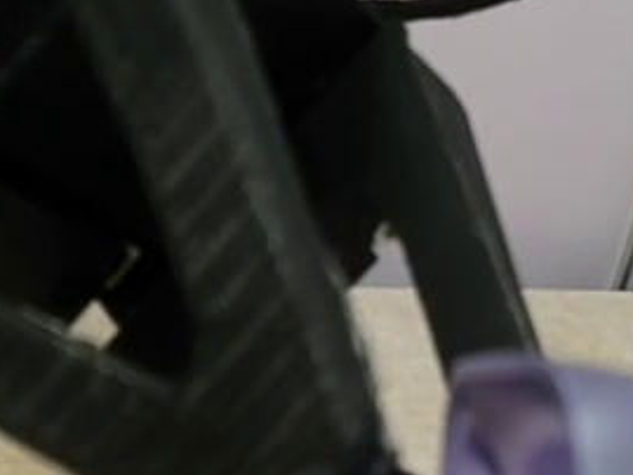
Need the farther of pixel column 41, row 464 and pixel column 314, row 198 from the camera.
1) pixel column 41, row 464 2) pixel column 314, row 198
1
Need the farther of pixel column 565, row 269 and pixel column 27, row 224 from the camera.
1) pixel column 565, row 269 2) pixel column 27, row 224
1
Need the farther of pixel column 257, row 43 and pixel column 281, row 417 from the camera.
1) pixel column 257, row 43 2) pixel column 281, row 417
1
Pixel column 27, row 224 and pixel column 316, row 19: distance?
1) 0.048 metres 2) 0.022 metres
1
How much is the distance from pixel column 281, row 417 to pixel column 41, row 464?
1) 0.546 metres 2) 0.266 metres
1
